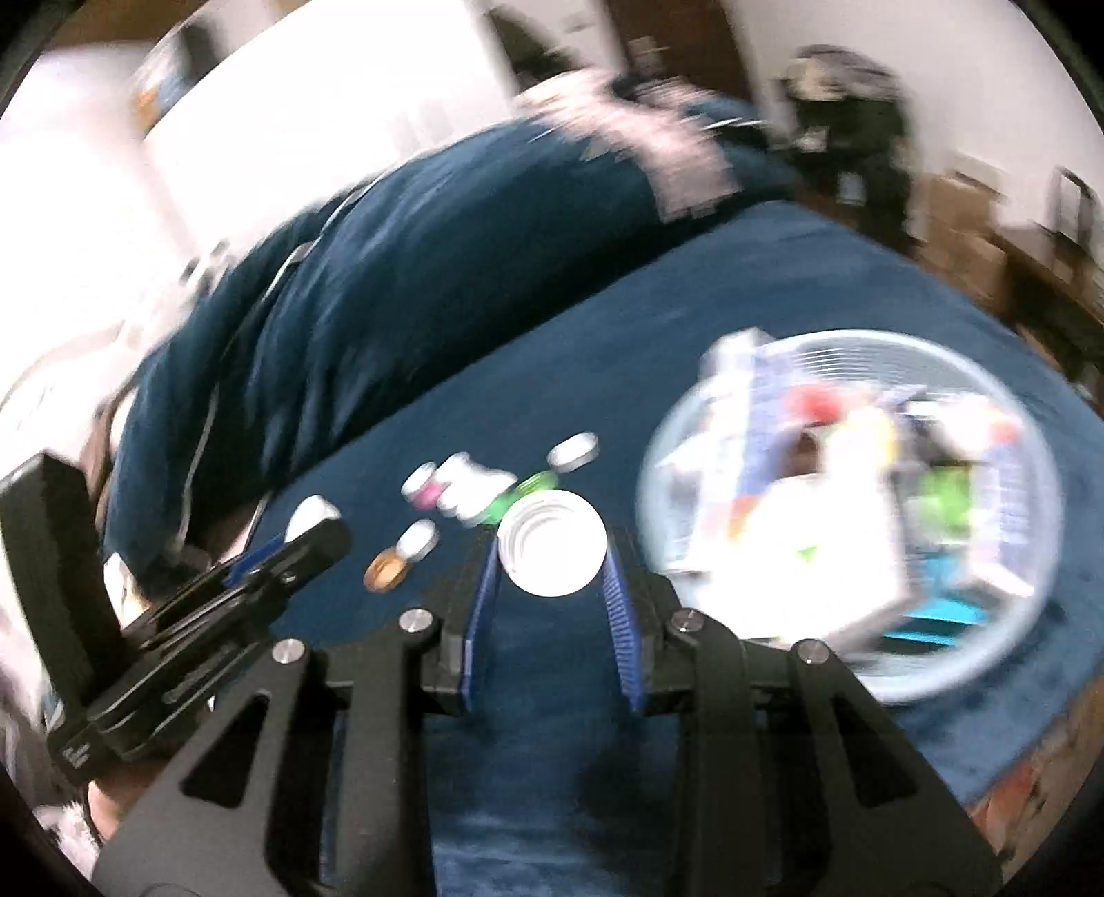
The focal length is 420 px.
(1) Suppose one were moved onto the camera's line of sight to the other, both keeping their distances. Which of the white lid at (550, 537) or the white cap at (573, 452) would be blocked? Return JSON.
Solution: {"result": "the white cap"}
(2) If a torch held at the camera lights two identical objects, which ends up lit more strongly, the white lid or the white cap at (573, 452)? Return JSON.
Solution: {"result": "the white lid"}
